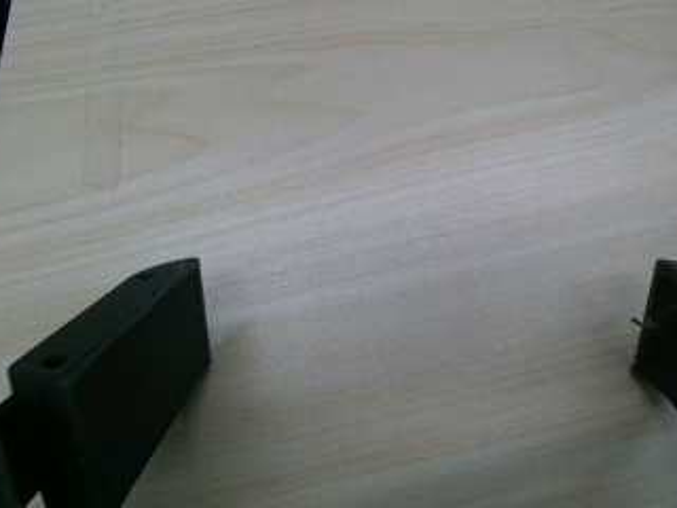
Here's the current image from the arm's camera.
The table at <409, 159> sits 5in from the camera.
The distance from the camera to the point at <238, 299> is 4in.
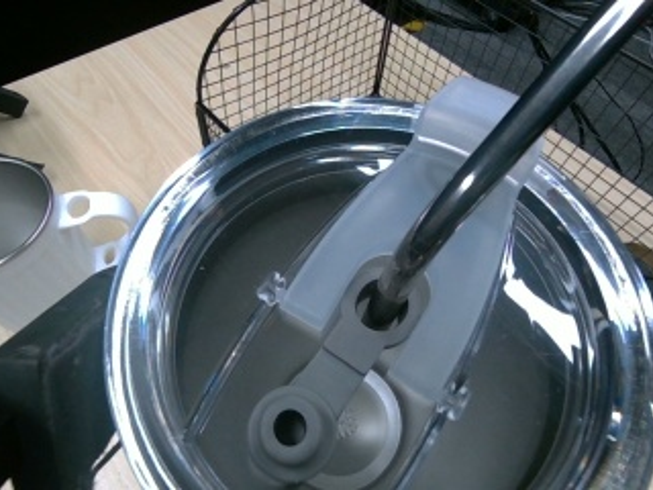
The point at <245, 37> sits 21in from the camera.
The distance from the camera to the point at <551, 31> is 65in.
